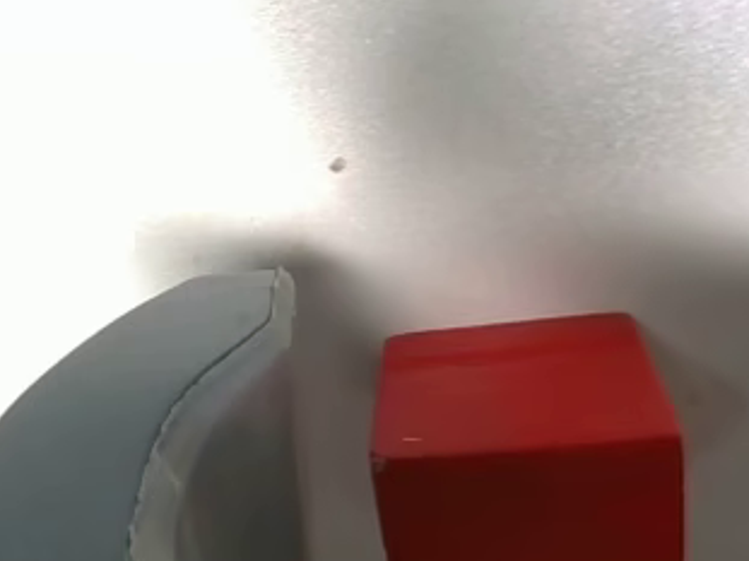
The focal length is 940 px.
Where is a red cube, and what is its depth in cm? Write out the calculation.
Location: (526, 461)
Edges: (376, 491), (682, 491)
Size in pixels = 682 − 376 = 306 px
Real size ≈ 3.9 cm
Depth = focal length × real size / size in pixels = 940 × 3.9 / 306 = 12.0 cm
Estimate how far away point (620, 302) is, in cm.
15.1
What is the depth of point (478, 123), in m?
0.142
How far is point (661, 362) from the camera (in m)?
0.155
